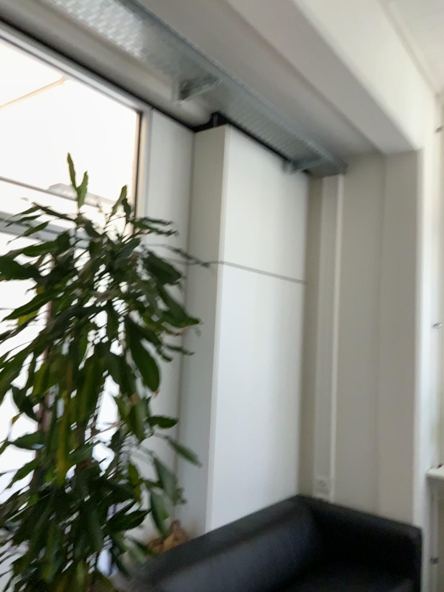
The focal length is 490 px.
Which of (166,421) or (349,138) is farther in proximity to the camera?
(349,138)

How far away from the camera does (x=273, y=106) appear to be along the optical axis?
9.35ft

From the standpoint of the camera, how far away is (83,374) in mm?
1550

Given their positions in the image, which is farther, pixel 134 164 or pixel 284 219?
pixel 284 219

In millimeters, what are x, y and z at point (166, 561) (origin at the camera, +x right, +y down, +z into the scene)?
(-258, 1285, 2336)

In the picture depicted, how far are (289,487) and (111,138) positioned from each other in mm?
3189

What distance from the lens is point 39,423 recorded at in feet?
6.80

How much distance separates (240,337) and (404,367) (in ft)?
3.61

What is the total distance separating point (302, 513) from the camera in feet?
10.4

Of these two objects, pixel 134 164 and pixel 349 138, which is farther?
pixel 349 138

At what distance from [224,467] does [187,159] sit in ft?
6.07

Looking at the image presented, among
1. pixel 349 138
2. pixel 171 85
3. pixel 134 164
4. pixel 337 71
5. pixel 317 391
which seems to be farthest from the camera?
pixel 317 391

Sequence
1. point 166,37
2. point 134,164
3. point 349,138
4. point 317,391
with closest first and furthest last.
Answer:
point 166,37 < point 134,164 < point 349,138 < point 317,391

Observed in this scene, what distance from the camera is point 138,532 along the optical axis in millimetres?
2547

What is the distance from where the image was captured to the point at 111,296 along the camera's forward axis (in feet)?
5.44

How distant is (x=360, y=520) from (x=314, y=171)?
2359mm

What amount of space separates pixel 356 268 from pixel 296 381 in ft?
3.02

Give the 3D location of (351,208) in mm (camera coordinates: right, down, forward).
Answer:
(939, -587, 3566)

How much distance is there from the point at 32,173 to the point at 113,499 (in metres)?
3.60

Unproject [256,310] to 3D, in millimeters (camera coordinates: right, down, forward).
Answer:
(233, 133, 3238)

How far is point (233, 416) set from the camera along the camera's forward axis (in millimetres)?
2990

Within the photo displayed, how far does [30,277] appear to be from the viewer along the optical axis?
1.60m

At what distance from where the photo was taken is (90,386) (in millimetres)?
1617
